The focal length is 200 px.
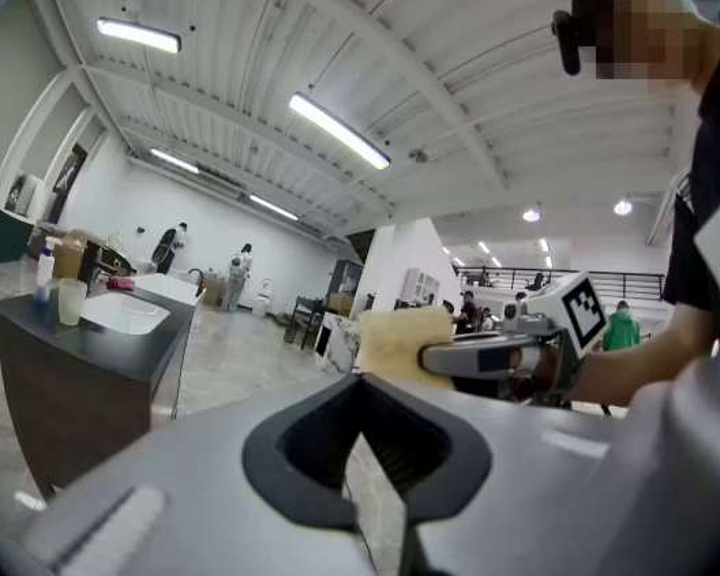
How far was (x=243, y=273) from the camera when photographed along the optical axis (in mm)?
3953

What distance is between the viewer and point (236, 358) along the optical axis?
218.9 cm

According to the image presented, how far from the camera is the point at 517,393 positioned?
0.164 meters

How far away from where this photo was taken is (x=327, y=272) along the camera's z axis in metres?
5.859

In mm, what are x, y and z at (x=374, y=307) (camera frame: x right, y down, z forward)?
(213, 295, 3050)

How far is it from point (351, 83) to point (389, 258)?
7.613 feet

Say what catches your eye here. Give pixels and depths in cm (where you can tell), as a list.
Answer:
- sponge [394, 339]: 18.0 cm
- cup [71, 300]

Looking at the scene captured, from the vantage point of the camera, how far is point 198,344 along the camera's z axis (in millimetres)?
2040

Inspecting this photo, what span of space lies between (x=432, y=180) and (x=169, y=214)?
551.1 centimetres

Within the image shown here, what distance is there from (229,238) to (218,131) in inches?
102.39

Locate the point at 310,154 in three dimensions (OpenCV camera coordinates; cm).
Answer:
(-69.6, -185.7, 249.6)

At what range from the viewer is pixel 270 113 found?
6.256 feet

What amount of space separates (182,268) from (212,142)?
291.4 cm

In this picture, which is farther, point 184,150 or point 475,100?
point 184,150

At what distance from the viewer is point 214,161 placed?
304.6 centimetres

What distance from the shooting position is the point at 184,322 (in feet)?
2.188

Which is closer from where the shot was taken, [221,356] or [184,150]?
[221,356]

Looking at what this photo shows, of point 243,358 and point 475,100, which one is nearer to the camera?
point 475,100
